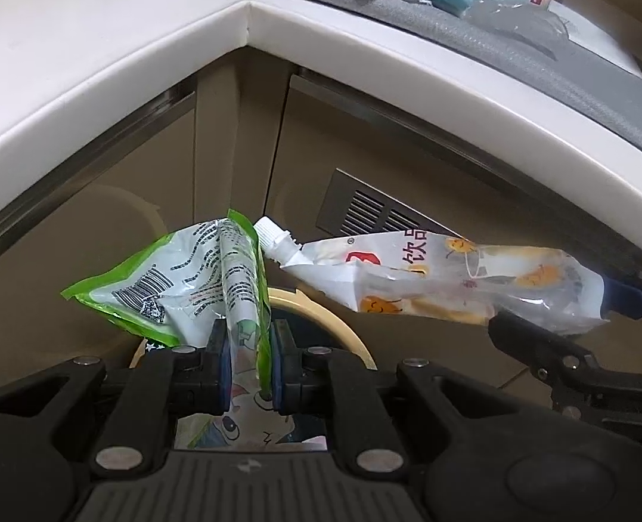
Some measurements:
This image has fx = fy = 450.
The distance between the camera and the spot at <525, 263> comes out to 20.2 cm.
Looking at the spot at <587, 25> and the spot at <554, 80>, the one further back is the spot at <587, 25>.
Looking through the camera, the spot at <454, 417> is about 7.5 cm away.
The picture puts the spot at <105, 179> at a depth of 27.6 cm.
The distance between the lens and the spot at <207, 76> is 33.0 cm.
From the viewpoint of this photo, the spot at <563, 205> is 31.8 cm away.
